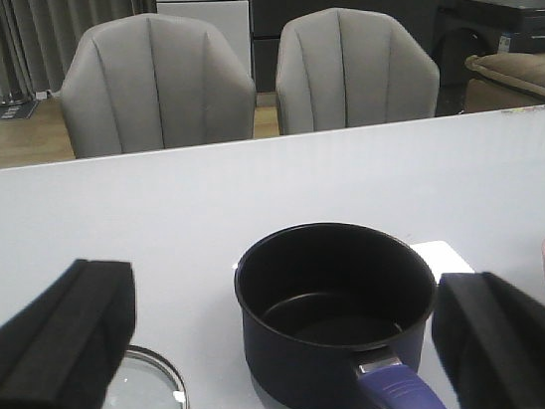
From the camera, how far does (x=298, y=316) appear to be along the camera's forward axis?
1.637 feet

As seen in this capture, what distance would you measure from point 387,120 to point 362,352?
118.1cm

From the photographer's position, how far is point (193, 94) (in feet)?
4.412

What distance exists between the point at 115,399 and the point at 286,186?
41.5 centimetres

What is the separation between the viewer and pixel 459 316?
9.3 cm

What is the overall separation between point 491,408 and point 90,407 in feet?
0.216

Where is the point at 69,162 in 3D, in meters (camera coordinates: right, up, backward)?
(-0.353, 0.073, -0.861)

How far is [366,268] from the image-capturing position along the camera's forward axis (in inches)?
19.22

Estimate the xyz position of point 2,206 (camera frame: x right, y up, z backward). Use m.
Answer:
(-0.394, -0.002, -0.731)

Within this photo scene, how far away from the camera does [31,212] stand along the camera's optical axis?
71.2cm

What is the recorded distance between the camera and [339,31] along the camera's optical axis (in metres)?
1.402

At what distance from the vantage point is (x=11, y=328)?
8.0cm

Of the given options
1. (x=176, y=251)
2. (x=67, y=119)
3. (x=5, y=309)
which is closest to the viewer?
(x=5, y=309)

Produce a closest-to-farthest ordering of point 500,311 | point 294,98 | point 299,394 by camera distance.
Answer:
point 500,311 < point 299,394 < point 294,98

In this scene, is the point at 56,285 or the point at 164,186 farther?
the point at 164,186

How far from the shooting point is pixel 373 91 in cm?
142.4

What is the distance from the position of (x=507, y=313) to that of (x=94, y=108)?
1.287 m

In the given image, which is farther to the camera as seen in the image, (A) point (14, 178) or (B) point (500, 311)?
(A) point (14, 178)

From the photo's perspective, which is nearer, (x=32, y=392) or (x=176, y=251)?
(x=32, y=392)

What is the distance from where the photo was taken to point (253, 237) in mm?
639

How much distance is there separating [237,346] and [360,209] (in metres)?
0.301

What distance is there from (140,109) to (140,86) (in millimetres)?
64

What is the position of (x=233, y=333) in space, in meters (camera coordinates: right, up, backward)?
(-0.038, -0.127, -0.488)
